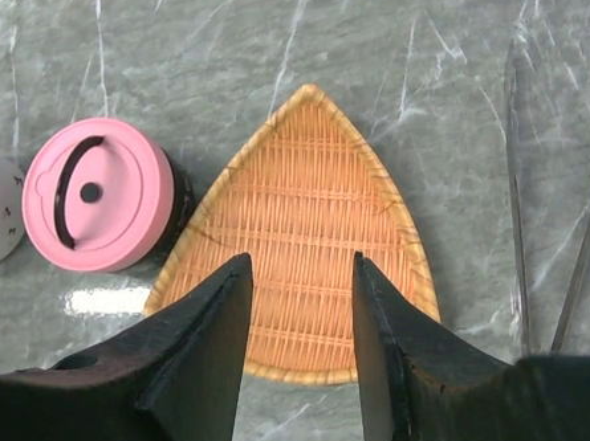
Operator: What's the actual width across the pink-lidded pot seen at (109,203)? I need it in cm.
Robot: 12.3cm
Operator: what is distance of the woven tray to the camera
I need it in cm.
Robot: 43.8cm
Operator: Straight-line distance, the pink-lidded pot seen at (109,203) to the woven tray seen at (305,196)? I need it in cm.
Robot: 15.5cm
